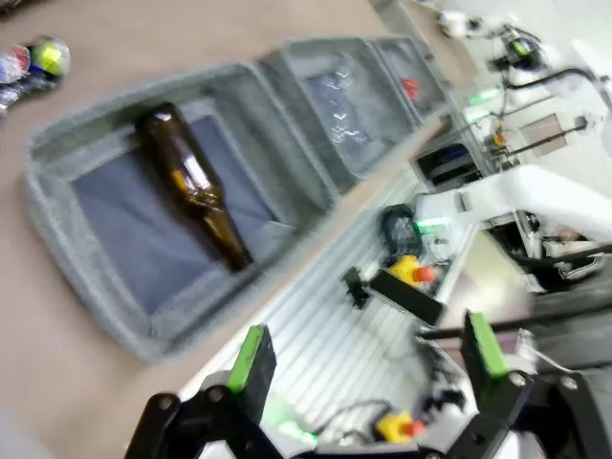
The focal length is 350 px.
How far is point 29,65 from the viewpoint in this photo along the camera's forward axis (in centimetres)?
23.6

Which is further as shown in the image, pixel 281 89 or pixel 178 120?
pixel 281 89

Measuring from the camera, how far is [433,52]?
1714mm

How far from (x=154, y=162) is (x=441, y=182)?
2292 millimetres

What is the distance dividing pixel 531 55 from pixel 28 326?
1011 millimetres

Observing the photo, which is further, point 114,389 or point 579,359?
point 579,359

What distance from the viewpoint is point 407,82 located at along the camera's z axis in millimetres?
775

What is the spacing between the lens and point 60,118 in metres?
0.23

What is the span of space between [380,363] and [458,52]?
2415 mm

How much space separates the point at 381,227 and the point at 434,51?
4.858 feet

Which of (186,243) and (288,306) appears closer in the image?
(186,243)

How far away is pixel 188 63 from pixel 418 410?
35.43 inches

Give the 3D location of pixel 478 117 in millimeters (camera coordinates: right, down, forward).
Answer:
(986, -675, 1745)

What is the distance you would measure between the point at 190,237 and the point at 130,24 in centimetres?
31.4

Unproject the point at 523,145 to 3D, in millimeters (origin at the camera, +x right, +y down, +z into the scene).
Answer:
(1522, -624, 2051)

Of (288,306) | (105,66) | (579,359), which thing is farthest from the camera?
(579,359)

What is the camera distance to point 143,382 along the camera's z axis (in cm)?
29.8

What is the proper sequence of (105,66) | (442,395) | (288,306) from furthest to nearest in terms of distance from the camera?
(442,395), (288,306), (105,66)

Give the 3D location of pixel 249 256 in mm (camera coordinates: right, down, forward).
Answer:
(-63, 24, 377)

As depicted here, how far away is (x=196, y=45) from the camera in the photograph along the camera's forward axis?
0.44 m

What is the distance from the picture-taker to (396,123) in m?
0.65

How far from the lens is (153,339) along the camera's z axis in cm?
29.6

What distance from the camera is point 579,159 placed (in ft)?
8.13
